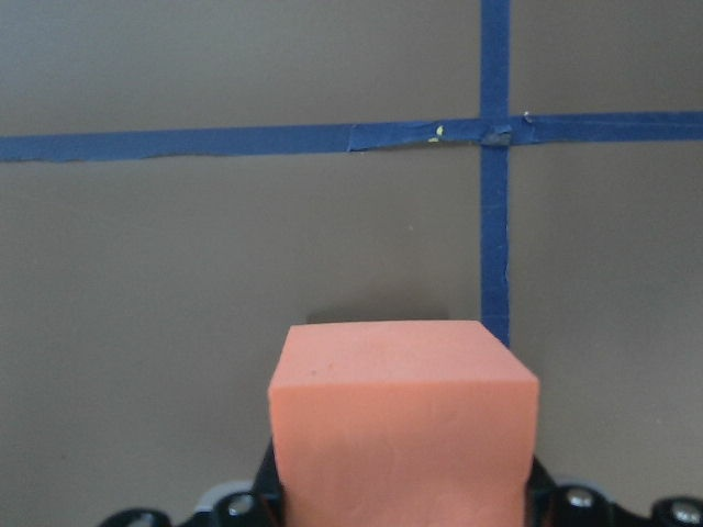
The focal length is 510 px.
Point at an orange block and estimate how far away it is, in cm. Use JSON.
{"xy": [403, 422], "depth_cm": 12.7}
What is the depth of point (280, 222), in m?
0.182
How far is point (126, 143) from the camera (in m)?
0.182
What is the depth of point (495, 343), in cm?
16.1
